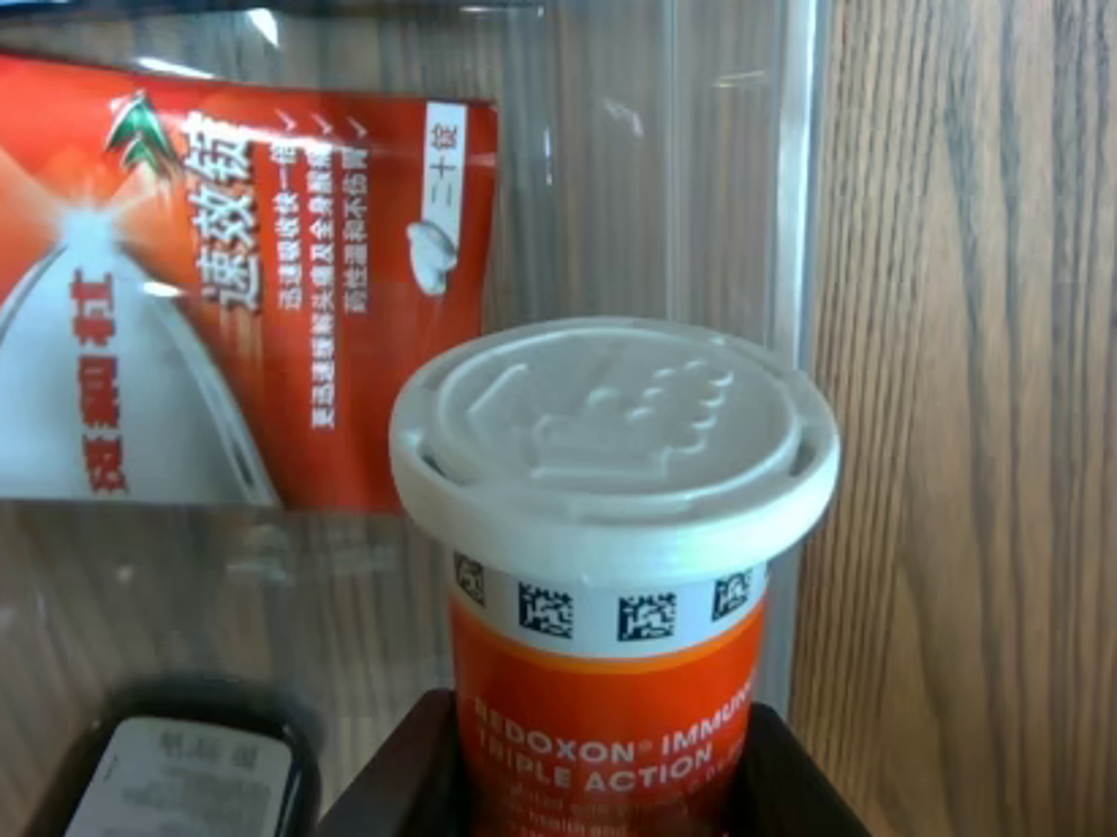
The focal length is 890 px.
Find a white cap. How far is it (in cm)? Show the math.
Position in the image: (618, 441)
Endpoints: (392, 452), (838, 452)
Size in pixels = 838 - 392 = 446 px
Actual size ≈ 3.5 cm
Distance = focal length × actual size / size in pixels = 890 × 3.5 / 446 = 7.0 cm
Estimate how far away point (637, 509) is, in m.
0.06
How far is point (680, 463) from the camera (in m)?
0.07
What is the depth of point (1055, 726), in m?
0.26
